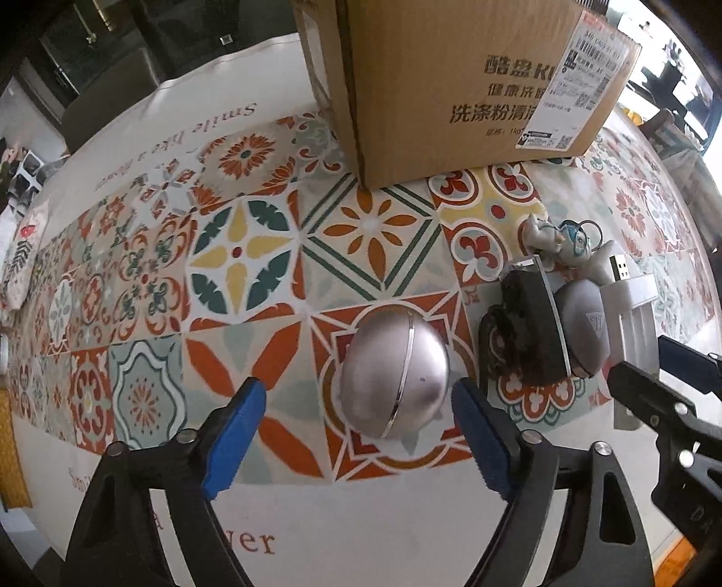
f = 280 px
The point at (354, 171) closer than 15 inches to the lens? Reply YES or NO. -> YES.
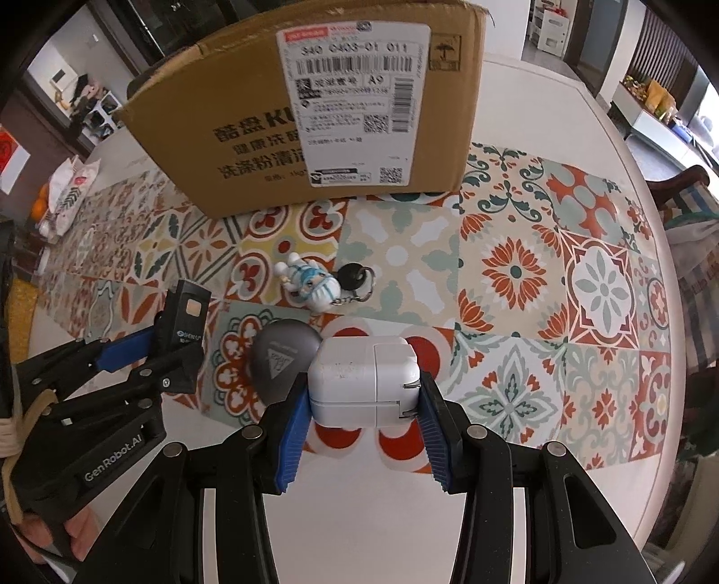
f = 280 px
The point at (411, 253) closer than 20 inches to the lens? Reply YES or NO. -> YES.
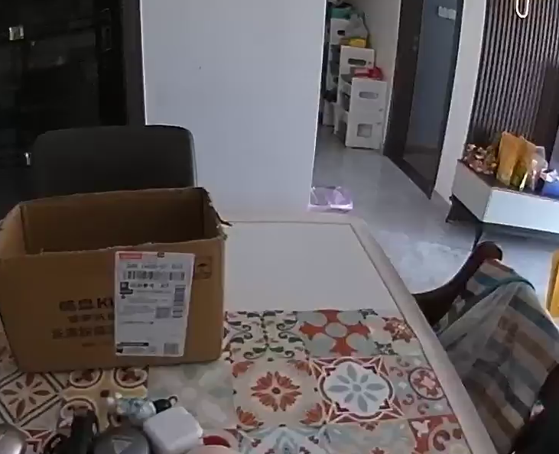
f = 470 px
The point at (430, 79) closer than 86 inches to the lens? Reply YES or NO. -> NO.
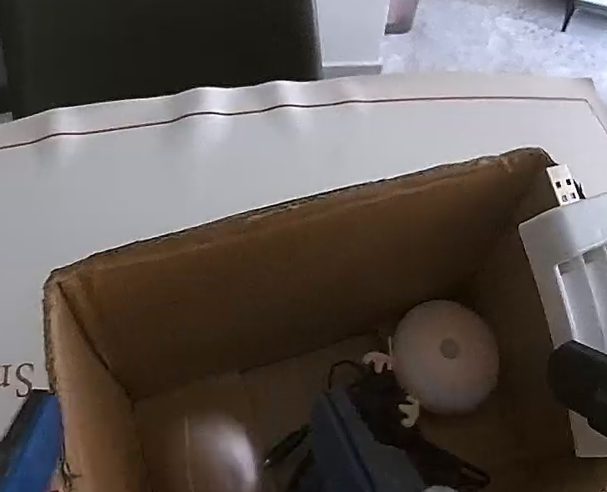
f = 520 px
The point at (168, 143) closer than 40 inches to the lens? Reply YES or NO. -> YES.
